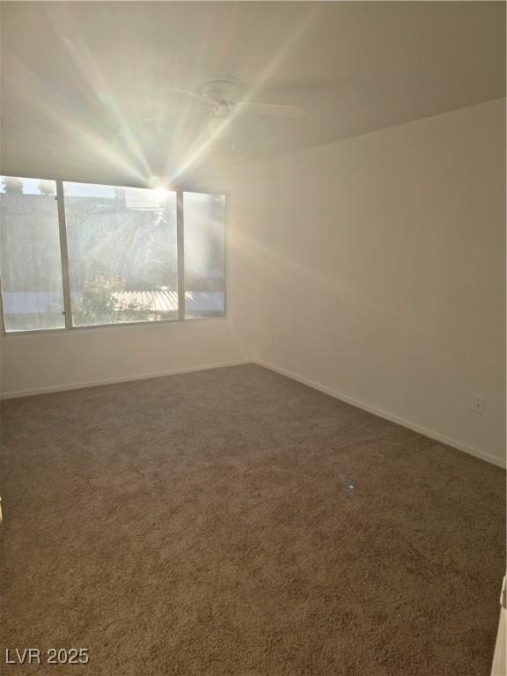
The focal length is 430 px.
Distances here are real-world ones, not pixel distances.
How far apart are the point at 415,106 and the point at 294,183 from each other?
1.81m

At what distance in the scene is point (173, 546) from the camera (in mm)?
2189

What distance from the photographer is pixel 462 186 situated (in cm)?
302

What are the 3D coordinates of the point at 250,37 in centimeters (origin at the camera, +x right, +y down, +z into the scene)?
(-1, -140, 199)

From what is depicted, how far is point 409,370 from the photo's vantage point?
11.7ft

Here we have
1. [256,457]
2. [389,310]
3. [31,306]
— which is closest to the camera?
[256,457]

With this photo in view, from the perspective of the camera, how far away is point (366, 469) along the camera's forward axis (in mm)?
2945

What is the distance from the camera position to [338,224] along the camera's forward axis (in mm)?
4117

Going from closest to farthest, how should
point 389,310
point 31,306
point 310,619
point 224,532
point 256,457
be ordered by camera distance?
point 310,619 < point 224,532 < point 256,457 < point 389,310 < point 31,306

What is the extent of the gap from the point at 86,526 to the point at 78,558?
25 centimetres

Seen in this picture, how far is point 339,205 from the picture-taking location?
4.07 metres

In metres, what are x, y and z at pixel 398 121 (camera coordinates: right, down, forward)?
(1.12, -1.68, 3.31)

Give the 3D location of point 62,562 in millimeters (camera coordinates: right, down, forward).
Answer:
(-926, 1093, 2068)

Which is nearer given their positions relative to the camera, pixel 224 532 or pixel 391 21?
pixel 391 21

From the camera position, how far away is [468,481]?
279cm

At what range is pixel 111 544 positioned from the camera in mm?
2201

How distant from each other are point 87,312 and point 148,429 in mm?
1802

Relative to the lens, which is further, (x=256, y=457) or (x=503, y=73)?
(x=256, y=457)

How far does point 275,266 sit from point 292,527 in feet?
11.1

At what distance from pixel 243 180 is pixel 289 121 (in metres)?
2.02

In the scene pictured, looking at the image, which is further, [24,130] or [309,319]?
[309,319]

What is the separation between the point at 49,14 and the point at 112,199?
2.96 metres

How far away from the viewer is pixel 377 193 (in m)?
3.67
